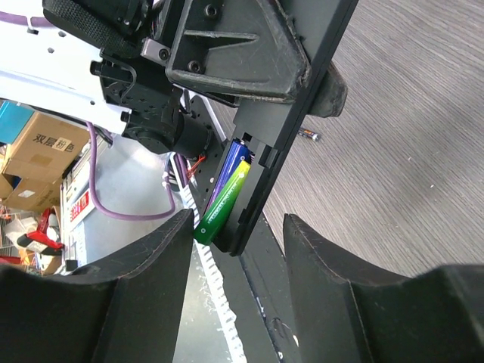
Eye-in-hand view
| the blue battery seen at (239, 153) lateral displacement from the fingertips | right by 0.1 cm |
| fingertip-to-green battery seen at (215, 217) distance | 1.6 cm |
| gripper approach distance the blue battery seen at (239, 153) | 1.7 cm |
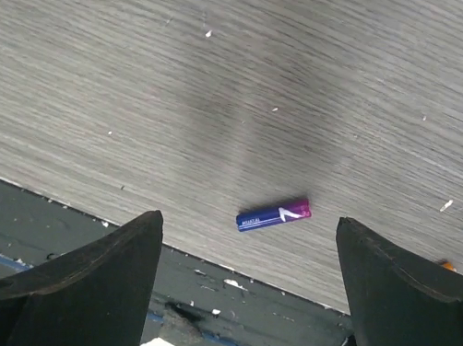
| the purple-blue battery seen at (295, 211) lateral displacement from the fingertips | right by 2.5 cm |
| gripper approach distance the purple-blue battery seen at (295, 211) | 3.5 cm |
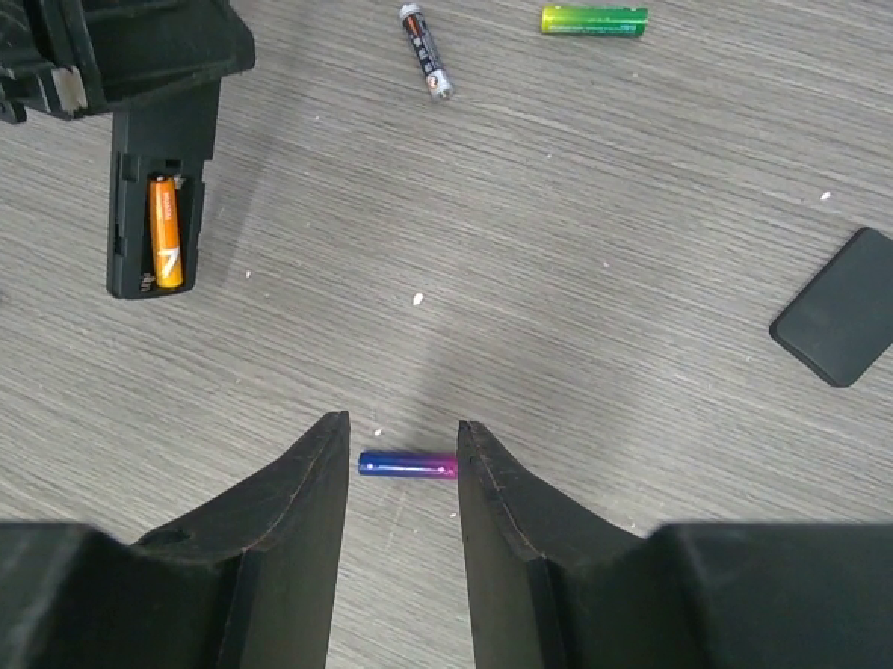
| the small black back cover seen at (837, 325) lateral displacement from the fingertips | right by 17.3 cm |
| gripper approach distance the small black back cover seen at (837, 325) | 8.0 cm |
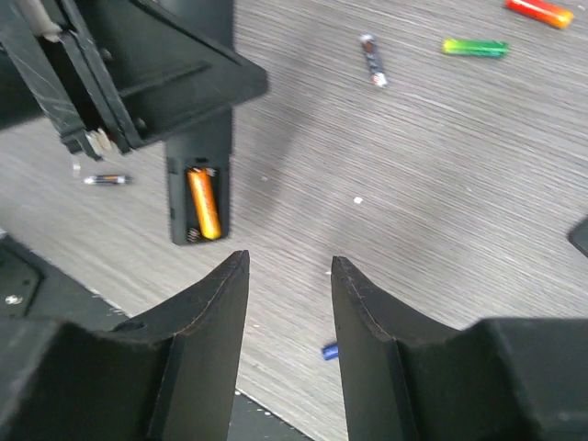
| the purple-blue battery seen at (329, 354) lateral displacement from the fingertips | right by 2.9 cm |
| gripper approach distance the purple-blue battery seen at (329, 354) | 1.8 cm |
